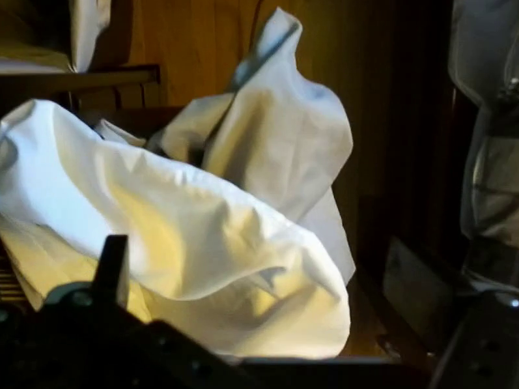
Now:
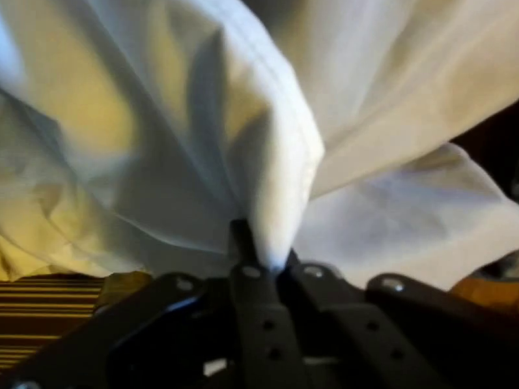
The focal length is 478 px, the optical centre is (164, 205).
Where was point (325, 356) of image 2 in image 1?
on the gripper
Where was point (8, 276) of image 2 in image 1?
hidden
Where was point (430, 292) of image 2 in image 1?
on the gripper
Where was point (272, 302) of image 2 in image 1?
on the gripper
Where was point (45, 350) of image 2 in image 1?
on the gripper
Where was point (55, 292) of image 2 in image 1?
out of view
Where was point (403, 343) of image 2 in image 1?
on the gripper
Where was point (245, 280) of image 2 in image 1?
on the gripper
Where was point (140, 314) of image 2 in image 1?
on the gripper
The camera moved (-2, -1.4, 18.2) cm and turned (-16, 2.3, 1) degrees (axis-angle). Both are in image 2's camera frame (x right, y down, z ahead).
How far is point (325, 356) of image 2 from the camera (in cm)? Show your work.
In image 1: it moves with the camera, so can't triangulate
Depth by eye: about 10.2 cm
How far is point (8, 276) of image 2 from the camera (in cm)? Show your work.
In image 1: hidden, so can't triangulate
Depth by eye: about 47.5 cm
